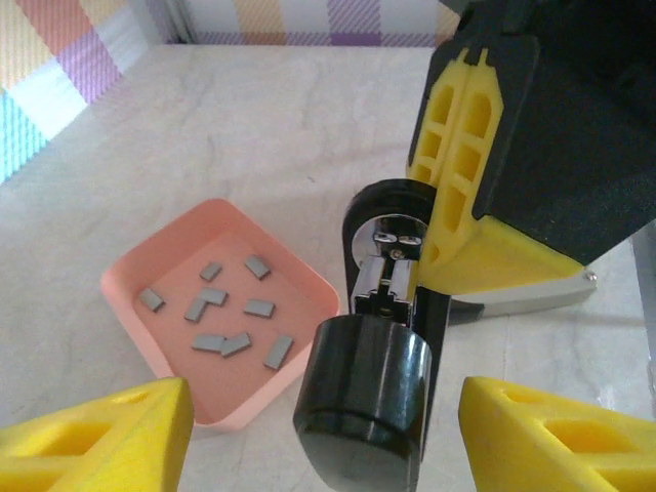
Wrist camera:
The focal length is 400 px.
[request] I want to know how far the staples at (258, 309) is from the pink tray at (138, 339). (in cm)
[reply] 9.5 centimetres
[request] Check whether the distance from the camera to the pink tray at (138, 339) is below 10 centimetres. Reply YES or NO.
[reply] NO
[request] Report the point-to-point distance between the surface at (575, 295) and the surface at (75, 263). (in cm)
[reply] 45.6 centimetres
[request] Depth estimate for the staples at (258, 309), please. (in cm)
[reply] 33.9 centimetres
[request] From where this photo was taken, how far away is the surface at (525, 35) in cm?
[reply] 8.1 centimetres
[request] I need the actual distance from the surface at (511, 317) to the surface at (525, 35), not the on-screen one. (in cm)
[reply] 26.8 centimetres
